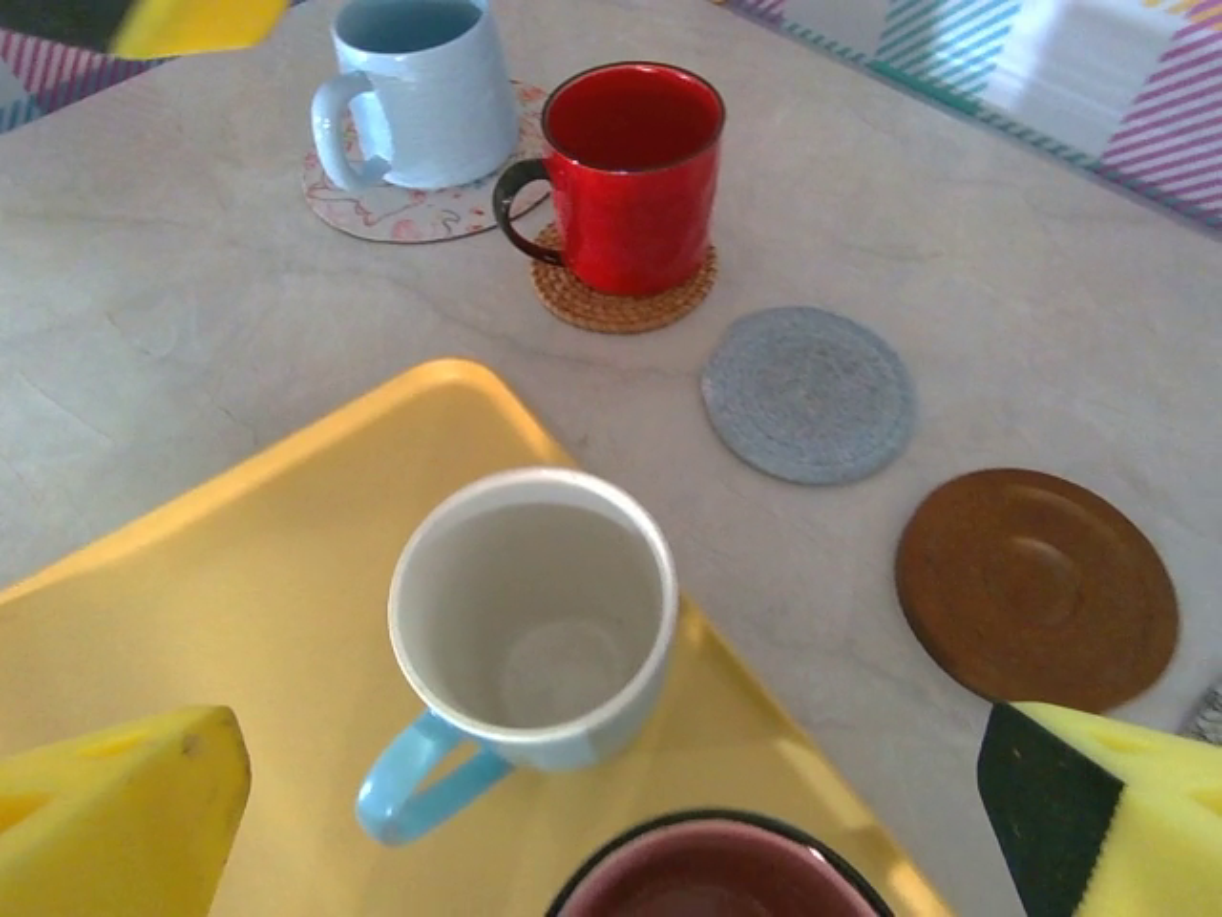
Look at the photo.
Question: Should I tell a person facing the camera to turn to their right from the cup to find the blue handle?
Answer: yes

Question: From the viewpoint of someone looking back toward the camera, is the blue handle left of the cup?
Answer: no

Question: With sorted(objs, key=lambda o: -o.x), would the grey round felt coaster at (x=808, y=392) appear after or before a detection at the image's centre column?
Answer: before

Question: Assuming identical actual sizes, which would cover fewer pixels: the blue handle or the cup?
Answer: the cup

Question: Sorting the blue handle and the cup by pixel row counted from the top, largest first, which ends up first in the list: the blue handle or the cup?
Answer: the blue handle

